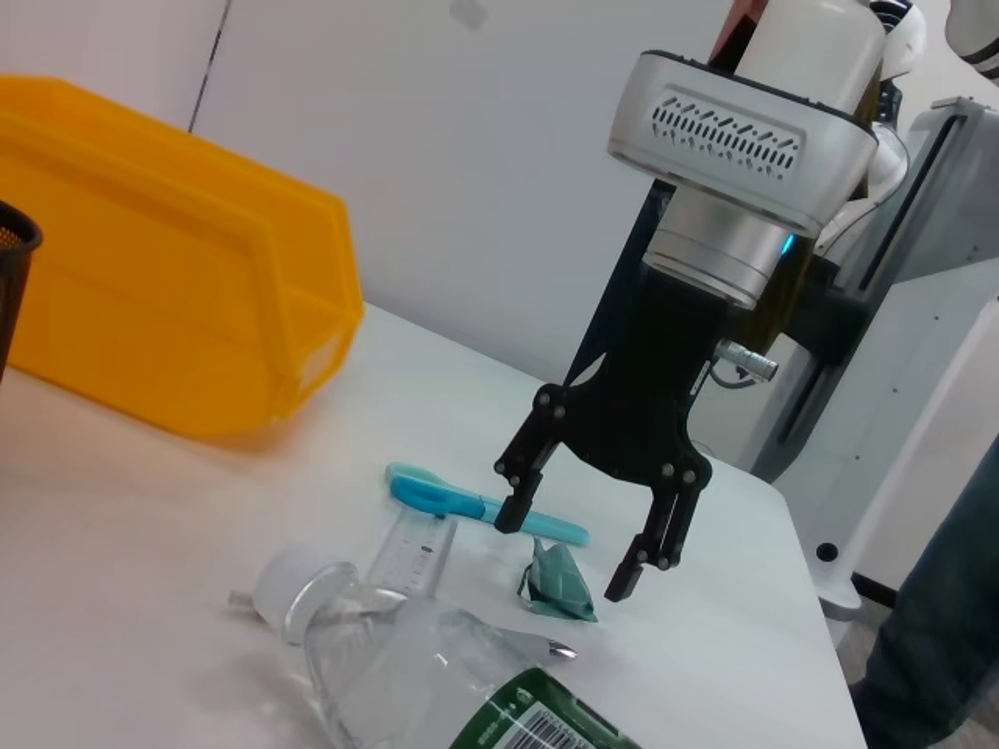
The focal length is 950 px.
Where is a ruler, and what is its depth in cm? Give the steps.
Position in the image: (414, 550)
Opposite edges: (382, 541), (443, 561)
Size in pixels = √((443 − 382)² + (561 − 541)²) = 64 px
Real size ≈ 3.1 cm
Distance from the camera = focal length × real size / size in pixels = 950 × 3.1 / 64 = 46.0 cm
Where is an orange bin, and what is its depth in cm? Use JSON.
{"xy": [192, 300], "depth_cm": 42.4}
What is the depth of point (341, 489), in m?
0.489
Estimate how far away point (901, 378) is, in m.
1.950
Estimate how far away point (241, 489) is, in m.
0.449
